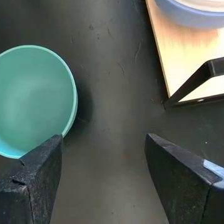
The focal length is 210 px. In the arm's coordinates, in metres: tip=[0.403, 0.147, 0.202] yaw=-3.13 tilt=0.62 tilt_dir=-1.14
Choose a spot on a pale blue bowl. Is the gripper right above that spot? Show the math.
Pale blue bowl: at (210, 8)
Going straight down, the gripper lands at: (135, 151)
Offset right in the picture ≈ 0.082 m
Offset up in the picture ≈ 0.129 m
Picture right, in the arm's axes = (cos(yaw), sin(yaw)) = (cos(-3.13), sin(-3.13)) = (-1.000, -0.012)
Picture up, in the arm's axes = (-sin(yaw), cos(yaw)) = (0.012, -1.000)
Move = offset right · picture right + offset up · picture up = 0.082 · (-1.000, -0.012) + 0.129 · (0.012, -1.000) = (-0.080, -0.130) m
Target = tip + move = (0.403, 0.147) + (-0.080, -0.130) = (0.323, 0.017) m
Length of the move = √((-0.080)² + (-0.130)²) = 0.153 m
Lined up (within 0.02 m)? 0.153 ≥ 0.02, so no
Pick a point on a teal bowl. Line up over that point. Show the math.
Teal bowl: at (25, 101)
Going straight down, the gripper lands at: (135, 151)
Offset right in the picture ≈ -0.163 m
Offset up in the picture ≈ 0.076 m
Picture right, in the arm's axes = (cos(yaw), sin(yaw)) = (cos(-3.13), sin(-3.13)) = (-1.000, -0.012)
Picture up, in the arm's axes = (-sin(yaw), cos(yaw)) = (0.012, -1.000)
Move = offset right · picture right + offset up · picture up = -0.163 · (-1.000, -0.012) + 0.076 · (0.012, -1.000) = (0.164, -0.074) m
Target = tip + move = (0.403, 0.147) + (0.164, -0.074) = (0.567, 0.073) m
Length of the move = √(0.164² + (-0.074)²) = 0.180 m
Lined up already (within 0.02 m)? 0.180 ≥ 0.02, so no
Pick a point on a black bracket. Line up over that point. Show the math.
Black bracket: at (216, 70)
Going straight down, the gripper lands at: (135, 151)
Offset right in the picture ≈ 0.061 m
Offset up in the picture ≈ 0.044 m
Picture right, in the arm's axes = (cos(yaw), sin(yaw)) = (cos(-3.13), sin(-3.13)) = (-1.000, -0.012)
Picture up, in the arm's axes = (-sin(yaw), cos(yaw)) = (0.012, -1.000)
Move = offset right · picture right + offset up · picture up = 0.061 · (-1.000, -0.012) + 0.044 · (0.012, -1.000) = (-0.060, -0.045) m
Target = tip + move = (0.403, 0.147) + (-0.060, -0.045) = (0.343, 0.102) m
Length of the move = √((-0.060)² + (-0.045)²) = 0.075 m
Lined up already (within 0.02 m)? 0.075 ≥ 0.02, so no
